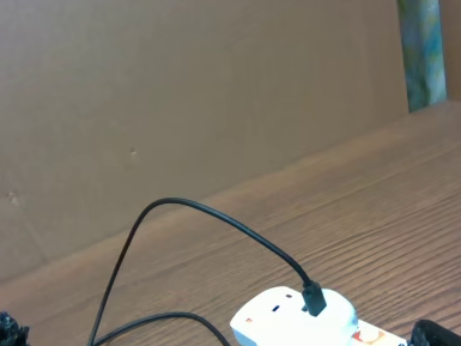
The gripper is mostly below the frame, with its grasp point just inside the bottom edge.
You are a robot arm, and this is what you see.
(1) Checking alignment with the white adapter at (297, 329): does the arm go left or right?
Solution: Right, I think.
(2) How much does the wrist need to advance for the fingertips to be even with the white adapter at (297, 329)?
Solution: 13.2 cm in the pointing direction.
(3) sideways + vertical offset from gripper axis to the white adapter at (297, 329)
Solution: Shift 5.1 cm to the right and 12.3 cm down.
